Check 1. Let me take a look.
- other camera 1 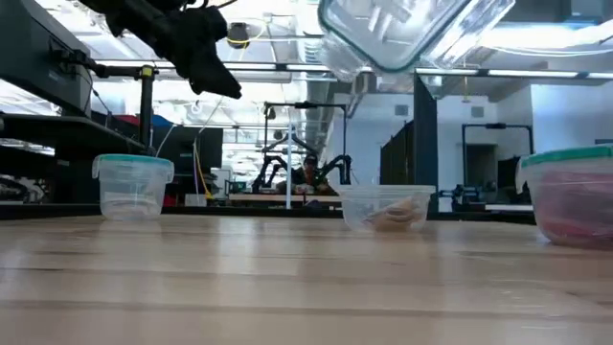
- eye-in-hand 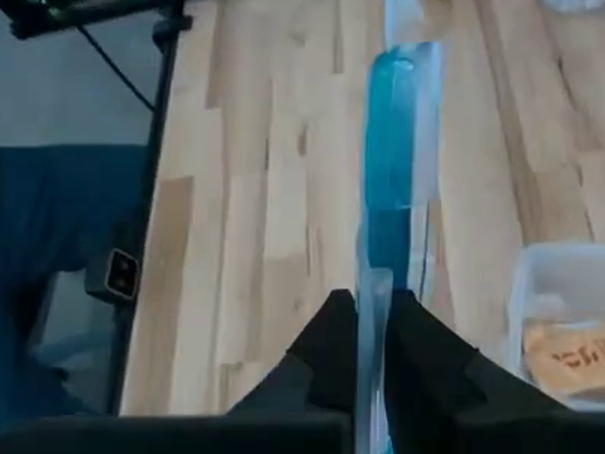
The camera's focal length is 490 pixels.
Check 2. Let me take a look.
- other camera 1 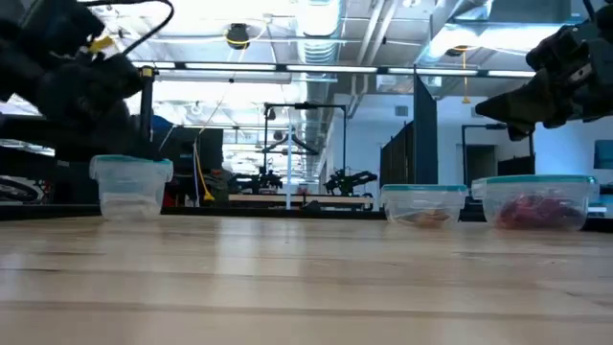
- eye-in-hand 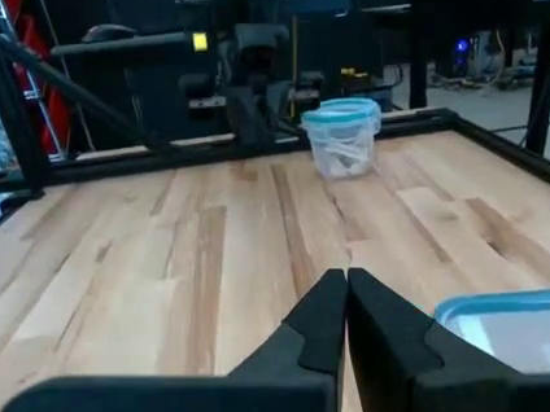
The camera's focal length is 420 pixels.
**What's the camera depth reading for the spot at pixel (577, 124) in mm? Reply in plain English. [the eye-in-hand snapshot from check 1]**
It's roughly 454mm from the lens.

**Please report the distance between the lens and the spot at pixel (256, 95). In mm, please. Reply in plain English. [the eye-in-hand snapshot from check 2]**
Close to 521mm.

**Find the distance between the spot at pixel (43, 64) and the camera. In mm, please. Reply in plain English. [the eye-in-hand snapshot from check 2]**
673mm.

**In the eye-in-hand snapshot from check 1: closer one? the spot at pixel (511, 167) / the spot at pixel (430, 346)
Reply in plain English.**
the spot at pixel (430, 346)

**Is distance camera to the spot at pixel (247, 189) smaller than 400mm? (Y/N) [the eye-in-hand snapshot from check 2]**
N

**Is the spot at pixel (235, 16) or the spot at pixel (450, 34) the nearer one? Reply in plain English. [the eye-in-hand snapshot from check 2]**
I'd say the spot at pixel (235, 16).

